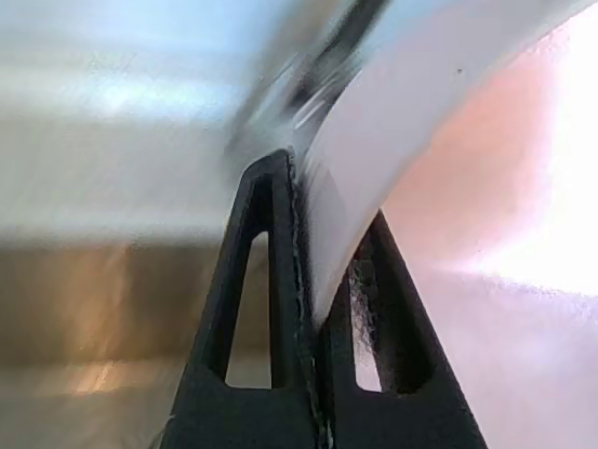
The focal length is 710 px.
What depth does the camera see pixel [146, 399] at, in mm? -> Pixel [146, 399] sits about 588 millimeters away.
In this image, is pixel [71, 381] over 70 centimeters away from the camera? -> No
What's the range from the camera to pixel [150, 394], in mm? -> 593 millimeters.
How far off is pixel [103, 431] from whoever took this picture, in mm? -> Looks like 557 millimeters.
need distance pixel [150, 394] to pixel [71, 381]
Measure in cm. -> Looks like 6.8 centimeters.
